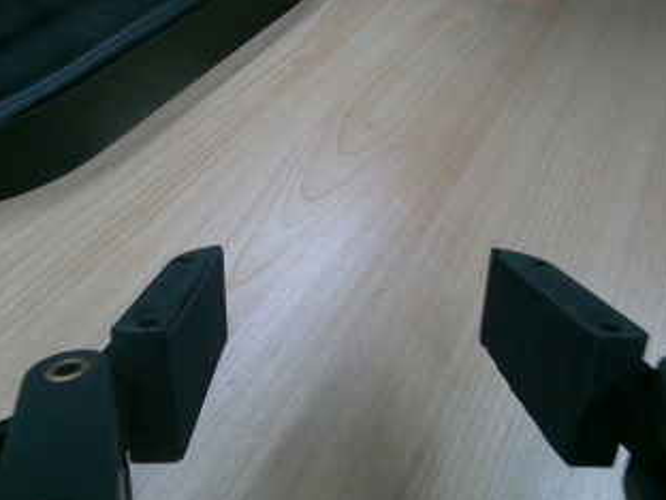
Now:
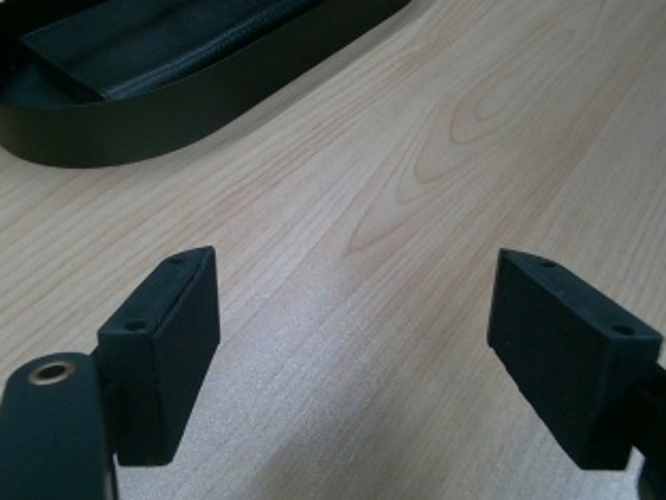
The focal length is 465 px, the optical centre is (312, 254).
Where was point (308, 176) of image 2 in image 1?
[190, 203]
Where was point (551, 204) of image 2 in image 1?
[439, 215]
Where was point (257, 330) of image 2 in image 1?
hidden
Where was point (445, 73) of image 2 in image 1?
[336, 76]
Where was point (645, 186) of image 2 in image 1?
[530, 188]
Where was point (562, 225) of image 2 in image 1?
[448, 237]
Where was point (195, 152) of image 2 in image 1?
[68, 185]
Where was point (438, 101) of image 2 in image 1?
[329, 108]
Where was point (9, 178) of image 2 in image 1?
out of view
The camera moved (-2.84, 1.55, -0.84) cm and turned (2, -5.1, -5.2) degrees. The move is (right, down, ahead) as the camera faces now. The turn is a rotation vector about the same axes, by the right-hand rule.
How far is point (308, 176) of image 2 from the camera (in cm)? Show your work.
Same point in image 1: (190, 203)
Lens distortion: small
With the camera's turn undone = (190, 203) rotated by (-2, 5.1, 5.2) degrees = (238, 211)
Shift in x = 238 - 308 = -70 px
Pixels from centre = 238 - 312 = -74 px
Depth = (focal length · move right - pixels from centre · move ahead) / shift = (465 · (-2.84) - (-74) · (-0.84)) / (-70) = (-1320.6 - 62.16) / (-70) = -1382.76 / (-70) = 19.8 cm
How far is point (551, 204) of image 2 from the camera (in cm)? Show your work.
Same point in image 1: (439, 215)
Lens distortion: small
With the camera's turn undone = (439, 215) rotated by (-2, 5.1, 5.2) degrees = (487, 244)
Shift in x = 487 - 551 = -64 px
Pixels from centre = 487 - 312 = 175 px
Depth = (focal length · move right - pixels from centre · move ahead) / shift = (465 · (-2.84) - 175 · (-0.84)) / (-64) = (-1320.6 - (-147)) / (-64) = -1173.6 / (-64) = 18.3 cm
